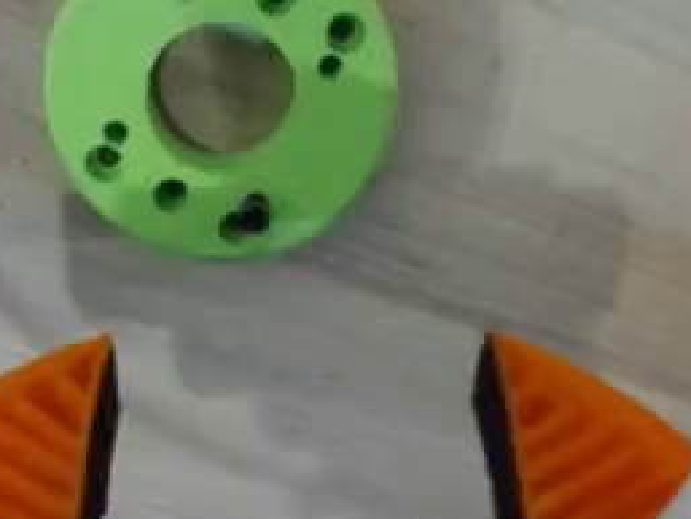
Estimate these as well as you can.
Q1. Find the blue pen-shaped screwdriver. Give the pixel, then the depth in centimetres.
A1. I don't see the blue pen-shaped screwdriver anywhere in the frame.

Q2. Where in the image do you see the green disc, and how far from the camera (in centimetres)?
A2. (224, 79), 26.3cm

